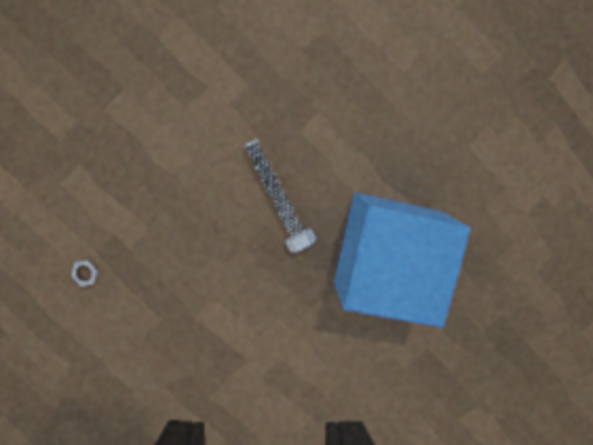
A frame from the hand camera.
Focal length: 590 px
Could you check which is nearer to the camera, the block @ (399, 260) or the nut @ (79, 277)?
The block.
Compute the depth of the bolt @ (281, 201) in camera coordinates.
21.7cm.
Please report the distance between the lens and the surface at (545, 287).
23.3cm.
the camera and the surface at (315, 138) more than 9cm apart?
Yes.
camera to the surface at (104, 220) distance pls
22.2cm.
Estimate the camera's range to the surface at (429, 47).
21.5cm.
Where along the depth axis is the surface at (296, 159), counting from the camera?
22.1cm.
